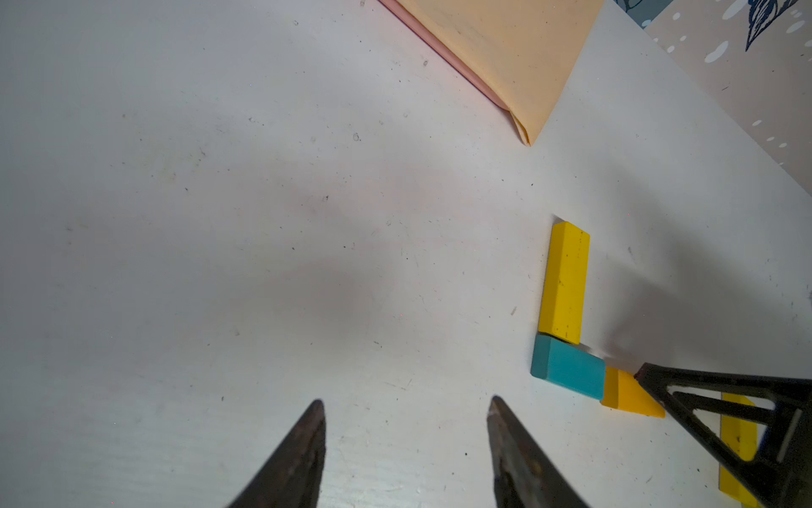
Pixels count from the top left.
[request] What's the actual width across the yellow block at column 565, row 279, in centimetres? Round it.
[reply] Maybe 3 cm.
